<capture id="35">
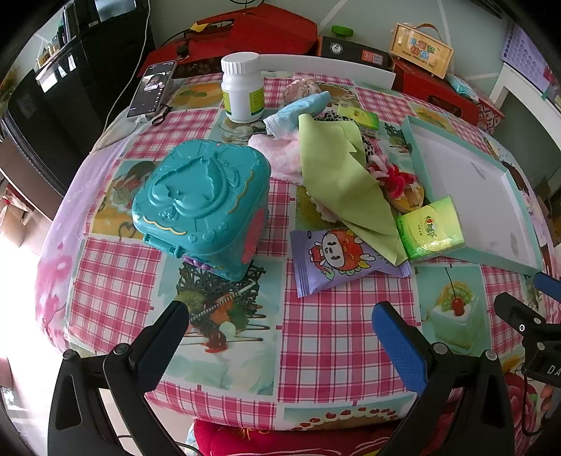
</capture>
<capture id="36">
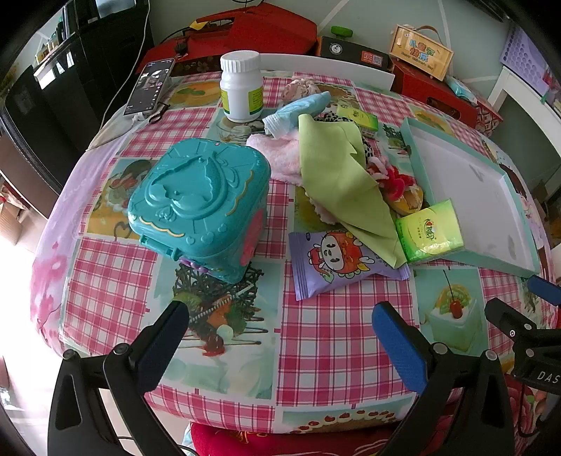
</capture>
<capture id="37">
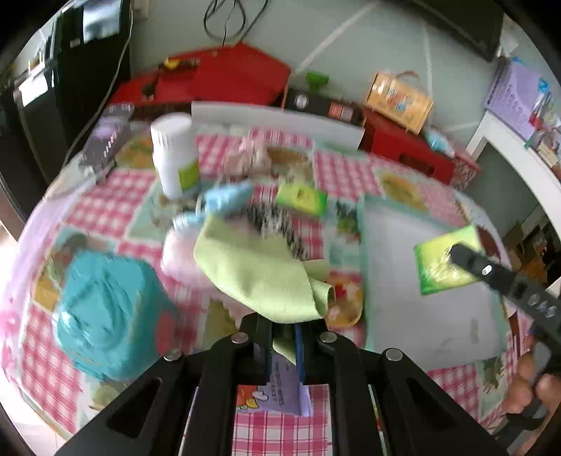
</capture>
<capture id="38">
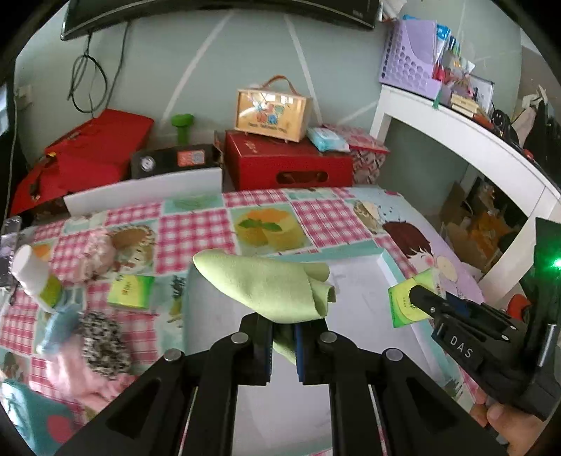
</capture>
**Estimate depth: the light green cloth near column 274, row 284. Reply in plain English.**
About 9.5 centimeters from the camera.

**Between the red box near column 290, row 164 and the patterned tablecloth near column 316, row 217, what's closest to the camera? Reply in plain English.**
the patterned tablecloth

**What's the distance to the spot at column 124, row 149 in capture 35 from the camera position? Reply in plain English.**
Its depth is about 25.1 centimeters.

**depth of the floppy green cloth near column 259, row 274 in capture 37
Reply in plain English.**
Roughly 10.1 centimeters from the viewpoint.

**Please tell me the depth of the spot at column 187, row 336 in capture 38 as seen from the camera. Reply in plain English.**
Close to 20.3 centimeters.

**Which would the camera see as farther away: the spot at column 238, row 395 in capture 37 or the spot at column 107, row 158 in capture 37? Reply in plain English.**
The spot at column 107, row 158 in capture 37 sits farther back.

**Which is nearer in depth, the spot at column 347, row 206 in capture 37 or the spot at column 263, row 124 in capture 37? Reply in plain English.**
That's the spot at column 347, row 206 in capture 37.

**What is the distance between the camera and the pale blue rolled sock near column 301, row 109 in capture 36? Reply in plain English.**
Approximately 17.5 centimeters.

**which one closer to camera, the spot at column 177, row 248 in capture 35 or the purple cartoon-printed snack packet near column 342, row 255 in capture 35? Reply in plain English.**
The closer one is the spot at column 177, row 248 in capture 35.

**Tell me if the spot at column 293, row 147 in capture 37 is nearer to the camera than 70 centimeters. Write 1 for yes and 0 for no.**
1

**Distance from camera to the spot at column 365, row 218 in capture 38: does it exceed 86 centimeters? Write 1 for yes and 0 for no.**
0

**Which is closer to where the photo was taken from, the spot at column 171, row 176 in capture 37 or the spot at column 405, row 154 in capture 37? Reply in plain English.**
The spot at column 171, row 176 in capture 37, by the look of it.

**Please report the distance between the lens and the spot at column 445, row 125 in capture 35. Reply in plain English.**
Around 31.1 centimeters.

